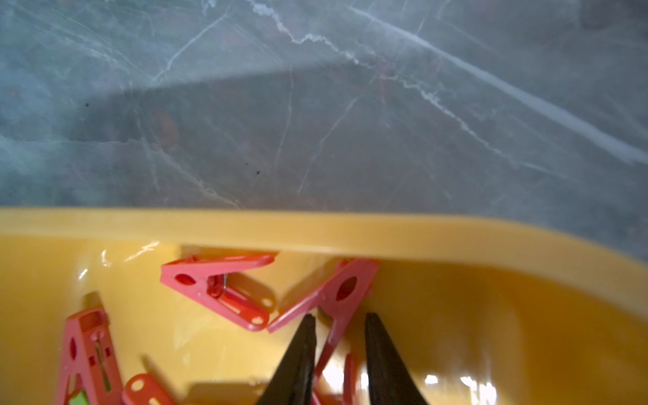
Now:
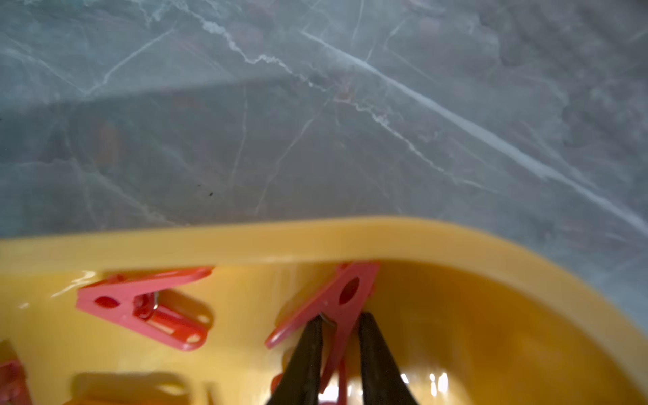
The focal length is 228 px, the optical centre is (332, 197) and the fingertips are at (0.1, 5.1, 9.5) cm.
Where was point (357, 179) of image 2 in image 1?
[402, 161]
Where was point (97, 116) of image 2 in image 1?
[162, 100]
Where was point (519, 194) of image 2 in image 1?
[595, 181]
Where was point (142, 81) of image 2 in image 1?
[199, 66]
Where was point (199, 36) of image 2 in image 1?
[250, 19]
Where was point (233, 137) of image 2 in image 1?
[279, 118]
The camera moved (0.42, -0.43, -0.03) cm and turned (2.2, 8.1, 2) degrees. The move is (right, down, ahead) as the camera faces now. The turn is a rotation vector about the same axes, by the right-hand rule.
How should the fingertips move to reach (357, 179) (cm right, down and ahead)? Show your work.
Same point in image 1: (402, 161)
Lens distortion: small, but non-square pixels can throw off triangulation
Estimated depth ≈ 10.1 cm
Right of the camera = (x - centre x) × depth / focal length = (357 - 332) × 10.1 / 228 = 1.1 cm
Down from the camera = (y - centre y) × depth / focal length = (179 - 197) × 10.1 / 228 = -0.8 cm
Offset = (right, down, depth) - fingertips = (1.1, -0.8, 10.1) - (0.1, 5.1, 9.5) = (1.0, -5.9, 0.6) cm
If I closed now, would that point be between the fingertips? no
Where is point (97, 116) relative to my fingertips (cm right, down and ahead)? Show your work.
Same point in image 1: (162, 100)
Lens distortion: small, but non-square pixels can throw off triangulation
Estimated depth ≈ 11.1 cm
Right of the camera ≈ -11.6 cm
Down from the camera ≈ -3.7 cm
Offset = (right, down, depth) - fingertips = (-11.6, -3.7, 11.1) - (0.1, 5.1, 9.5) = (-11.7, -8.8, 1.6) cm
If I closed now, would that point be between the fingertips? no
